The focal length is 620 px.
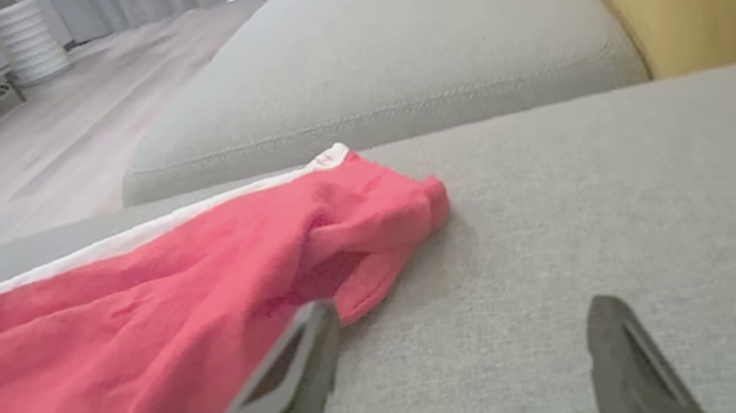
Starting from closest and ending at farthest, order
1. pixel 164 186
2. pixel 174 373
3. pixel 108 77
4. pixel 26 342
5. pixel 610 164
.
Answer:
pixel 174 373 → pixel 26 342 → pixel 610 164 → pixel 164 186 → pixel 108 77

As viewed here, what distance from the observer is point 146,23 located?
4.006m

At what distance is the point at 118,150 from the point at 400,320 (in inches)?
74.27

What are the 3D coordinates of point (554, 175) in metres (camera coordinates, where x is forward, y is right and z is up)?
(0.295, 0.091, 0.016)

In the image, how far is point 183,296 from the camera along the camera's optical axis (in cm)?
25.2

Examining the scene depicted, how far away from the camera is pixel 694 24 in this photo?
489mm

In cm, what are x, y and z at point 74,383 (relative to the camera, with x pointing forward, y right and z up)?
(22.1, -10.0, -6.1)

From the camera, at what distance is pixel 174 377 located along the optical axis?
0.210 metres

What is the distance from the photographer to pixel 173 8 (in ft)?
12.966

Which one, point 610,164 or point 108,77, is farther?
point 108,77

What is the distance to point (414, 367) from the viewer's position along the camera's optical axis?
215 millimetres

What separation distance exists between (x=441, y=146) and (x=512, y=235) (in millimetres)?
127

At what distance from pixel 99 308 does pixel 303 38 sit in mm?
553

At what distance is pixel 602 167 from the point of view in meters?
0.287

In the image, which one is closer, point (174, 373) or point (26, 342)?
point (174, 373)

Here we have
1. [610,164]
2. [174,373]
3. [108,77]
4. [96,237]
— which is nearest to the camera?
[174,373]

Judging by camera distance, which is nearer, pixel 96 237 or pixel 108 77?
pixel 96 237

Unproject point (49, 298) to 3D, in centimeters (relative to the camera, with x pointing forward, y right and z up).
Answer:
(28.9, -14.0, -4.2)

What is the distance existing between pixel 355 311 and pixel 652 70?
47.2 centimetres

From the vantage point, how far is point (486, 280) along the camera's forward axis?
24.1 centimetres

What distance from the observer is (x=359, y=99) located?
0.612m

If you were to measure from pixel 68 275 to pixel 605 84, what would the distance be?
0.468 metres

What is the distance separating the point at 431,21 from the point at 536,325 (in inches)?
20.61
